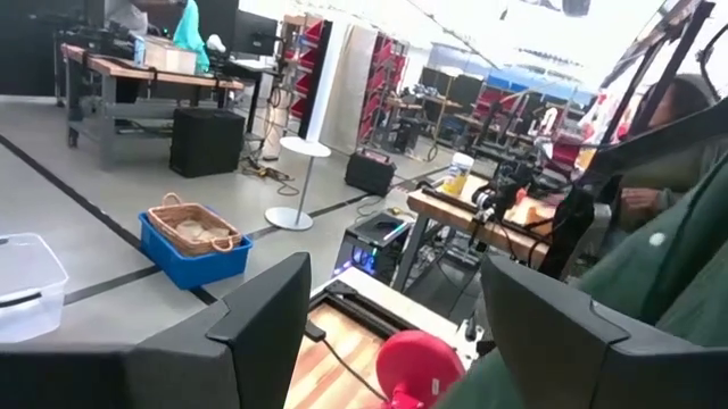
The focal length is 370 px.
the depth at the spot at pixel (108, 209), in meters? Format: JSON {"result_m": 2.479}
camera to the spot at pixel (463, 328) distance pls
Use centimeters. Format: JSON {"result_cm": 85.0}
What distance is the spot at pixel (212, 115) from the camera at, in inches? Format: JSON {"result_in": 128.5}
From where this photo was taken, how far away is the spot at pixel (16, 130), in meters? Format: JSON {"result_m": 3.225}
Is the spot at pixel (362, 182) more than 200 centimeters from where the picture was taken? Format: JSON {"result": true}
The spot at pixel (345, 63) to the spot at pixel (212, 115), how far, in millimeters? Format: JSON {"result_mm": 2071}
